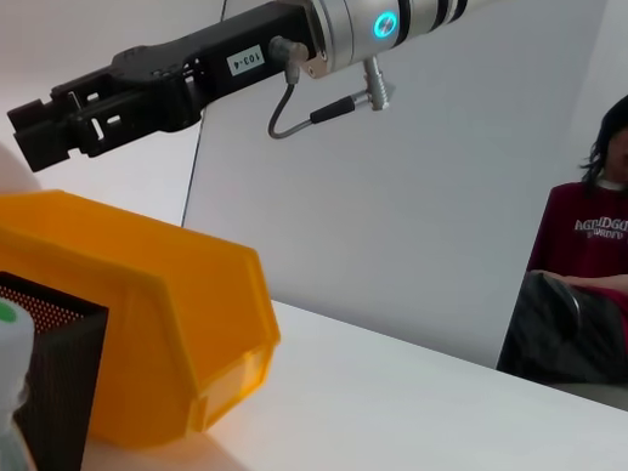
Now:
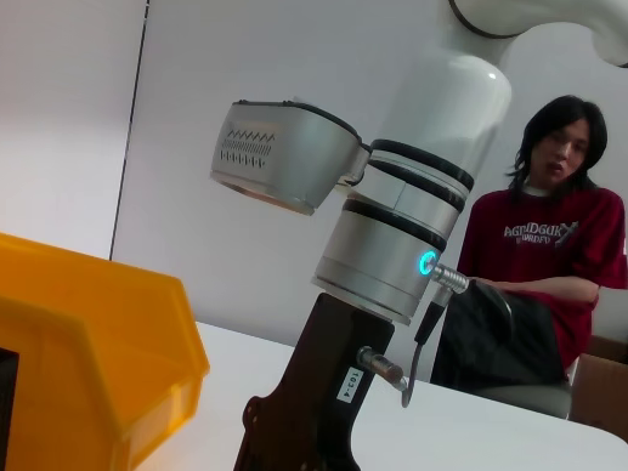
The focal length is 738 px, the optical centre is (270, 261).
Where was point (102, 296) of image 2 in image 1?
[180, 263]
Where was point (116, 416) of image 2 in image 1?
[194, 375]
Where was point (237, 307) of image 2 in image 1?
[303, 284]
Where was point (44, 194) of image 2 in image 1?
[124, 164]
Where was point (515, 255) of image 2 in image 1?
[586, 249]
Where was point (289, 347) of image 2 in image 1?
[354, 326]
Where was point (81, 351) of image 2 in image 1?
[165, 311]
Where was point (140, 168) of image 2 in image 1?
[214, 143]
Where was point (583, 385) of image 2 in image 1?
out of view
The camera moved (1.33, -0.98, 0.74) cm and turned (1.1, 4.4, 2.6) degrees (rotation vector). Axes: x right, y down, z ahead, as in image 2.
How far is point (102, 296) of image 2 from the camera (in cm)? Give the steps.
Match in image 1: (180, 263)
Lens distortion: small
With the camera's turn undone = (180, 263) rotated by (-1.1, -4.4, -2.6) degrees = (122, 283)
Shift in x = 122 - 102 = 20 px
Pixels from centre = 122 - 270 = -148 px
Depth = (focal length * move right - pixels from centre * move ahead) / shift = (738 * 1.33 - (-148) * 0.74) / 20 = (981.54 - (-109.52)) / 20 = 1091.06 / 20 = 54.6 cm
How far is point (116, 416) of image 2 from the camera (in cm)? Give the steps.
Match in image 1: (194, 375)
Lens distortion: small
With the camera's turn undone = (194, 375) rotated by (-1.1, -4.4, -2.6) degrees = (142, 396)
Shift in x = 142 - 116 = 26 px
Pixels from centre = 142 - 270 = -128 px
Depth = (focal length * move right - pixels from centre * move ahead) / shift = (738 * 1.33 - (-128) * 0.74) / 26 = (981.54 - (-94.72)) / 26 = 1076.26 / 26 = 41.4 cm
